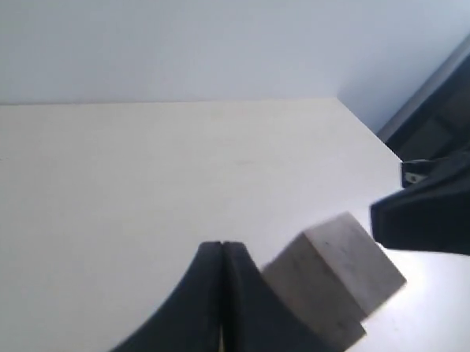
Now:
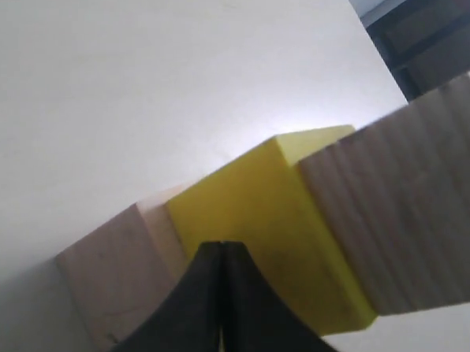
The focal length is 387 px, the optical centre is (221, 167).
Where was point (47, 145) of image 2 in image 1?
[101, 307]
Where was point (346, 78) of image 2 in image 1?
[358, 194]
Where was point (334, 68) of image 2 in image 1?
[344, 188]
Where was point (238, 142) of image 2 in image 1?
hidden
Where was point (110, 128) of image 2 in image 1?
[142, 286]
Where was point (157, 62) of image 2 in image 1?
[177, 228]
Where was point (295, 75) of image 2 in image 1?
[301, 206]
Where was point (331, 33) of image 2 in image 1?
[338, 158]
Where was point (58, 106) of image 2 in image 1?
[108, 278]
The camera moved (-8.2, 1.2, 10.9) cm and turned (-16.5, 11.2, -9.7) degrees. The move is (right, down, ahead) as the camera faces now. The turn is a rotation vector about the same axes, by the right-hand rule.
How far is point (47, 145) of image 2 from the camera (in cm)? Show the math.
Match in image 1: (101, 307)
Lens distortion: small
Corrected for the turn = (101, 307) rotated by (16.5, -11.2, 9.7) degrees = (7, 168)
Disparity in x = 7 − 47 = -40 px
Pixels from centre = 7 − 221 = -214 px
Depth = (focal length × move right − pixels from centre × move ahead) / disparity = (387 × (-8.2) − (-214) × 10.9) / (-40) = (-3173.4 − (-2332.6)) / (-40) = -840.8 / (-40) = 21.0 cm
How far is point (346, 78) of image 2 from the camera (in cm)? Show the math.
Match in image 1: (358, 194)
Lens distortion: small
Corrected for the turn = (358, 194) rotated by (16.5, -11.2, 9.7) degrees = (282, 99)
Disparity in x = 282 − 346 = -64 px
Pixels from centre = 282 − 221 = 61 px
Depth = (focal length × move right − pixels from centre × move ahead) / disparity = (387 × (-8.2) − 61 × 10.9) / (-64) = (-3173.4 − 664.9) / (-64) = -3838.3 / (-64) = 60.0 cm
